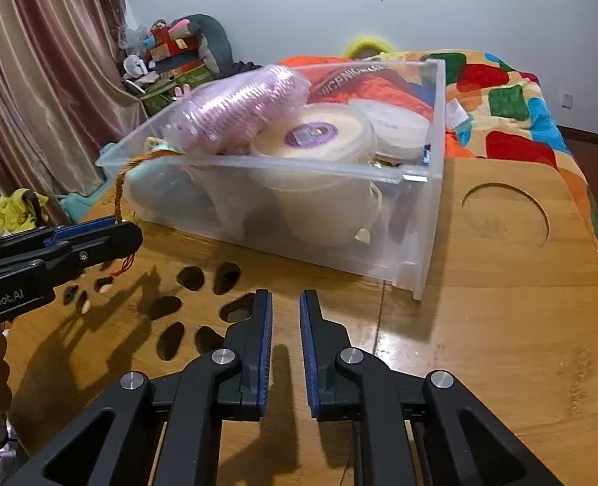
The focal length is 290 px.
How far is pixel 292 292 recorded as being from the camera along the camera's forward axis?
0.166 metres

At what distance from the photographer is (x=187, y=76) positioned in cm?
143.3

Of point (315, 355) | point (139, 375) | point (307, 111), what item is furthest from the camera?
point (307, 111)

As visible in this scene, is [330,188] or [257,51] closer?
[330,188]

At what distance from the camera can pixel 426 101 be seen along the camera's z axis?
201 mm

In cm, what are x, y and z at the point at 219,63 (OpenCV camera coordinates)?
(-47.5, -110.1, 151.7)

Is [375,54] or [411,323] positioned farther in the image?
[375,54]

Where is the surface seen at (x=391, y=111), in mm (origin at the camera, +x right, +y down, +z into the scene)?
(71, -97, 197)

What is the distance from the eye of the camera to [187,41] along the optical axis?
140.3 centimetres

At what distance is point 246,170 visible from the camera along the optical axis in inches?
5.10

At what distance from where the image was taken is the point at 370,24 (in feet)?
4.156

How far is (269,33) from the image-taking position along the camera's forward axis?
1461 mm

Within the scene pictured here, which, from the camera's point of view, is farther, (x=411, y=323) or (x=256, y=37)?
(x=256, y=37)

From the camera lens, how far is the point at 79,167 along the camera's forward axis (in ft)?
4.724

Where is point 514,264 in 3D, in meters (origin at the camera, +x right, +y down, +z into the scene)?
(0.129, 0.014, 0.141)

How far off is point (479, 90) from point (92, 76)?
2.022 metres

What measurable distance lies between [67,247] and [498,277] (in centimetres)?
23.0

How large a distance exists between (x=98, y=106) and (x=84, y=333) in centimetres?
191.8

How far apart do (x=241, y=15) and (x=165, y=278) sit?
6.194 feet

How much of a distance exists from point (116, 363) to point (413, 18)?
1800 mm

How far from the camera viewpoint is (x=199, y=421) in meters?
0.053

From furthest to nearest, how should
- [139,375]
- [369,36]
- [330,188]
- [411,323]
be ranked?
[369,36] > [411,323] > [330,188] > [139,375]

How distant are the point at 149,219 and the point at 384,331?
217mm
